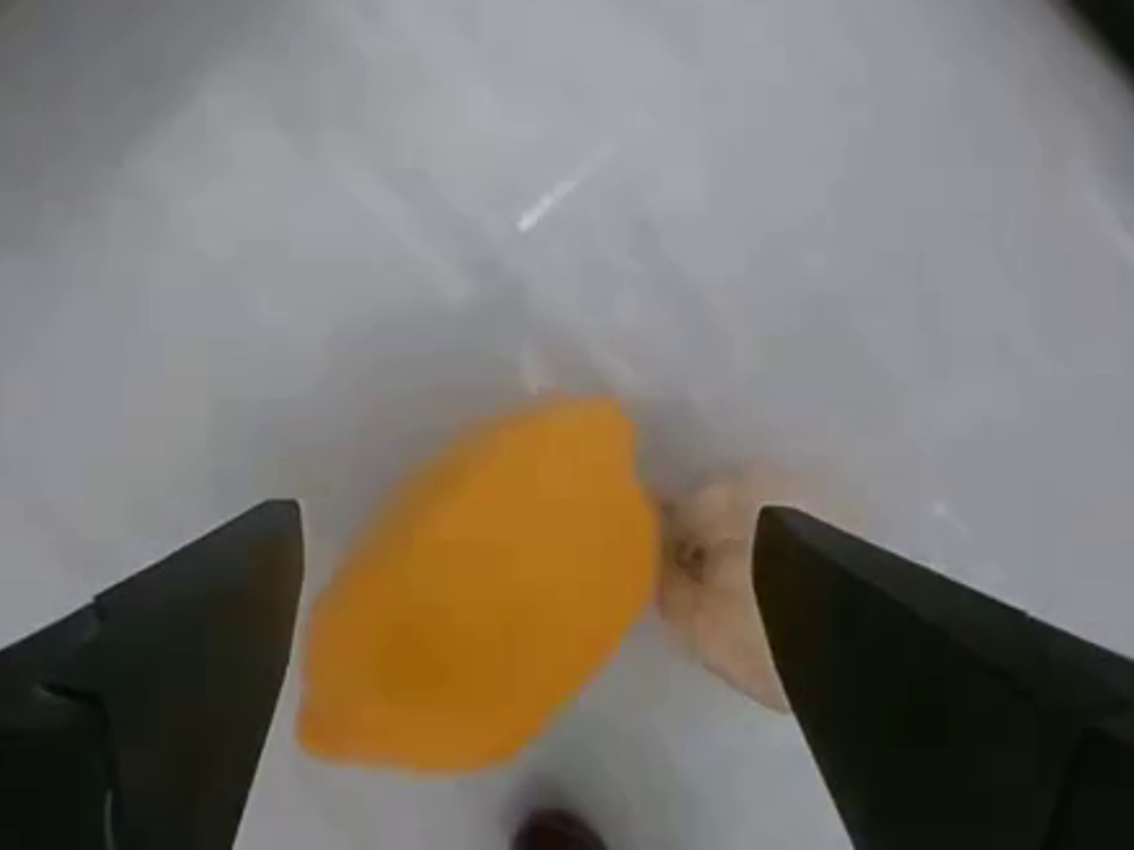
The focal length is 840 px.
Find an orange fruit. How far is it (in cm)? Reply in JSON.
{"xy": [481, 585], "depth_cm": 12.9}
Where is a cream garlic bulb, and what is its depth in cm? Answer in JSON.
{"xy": [727, 598], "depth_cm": 14.9}
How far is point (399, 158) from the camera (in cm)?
17.6
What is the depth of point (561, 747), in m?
0.179
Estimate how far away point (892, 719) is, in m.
0.078
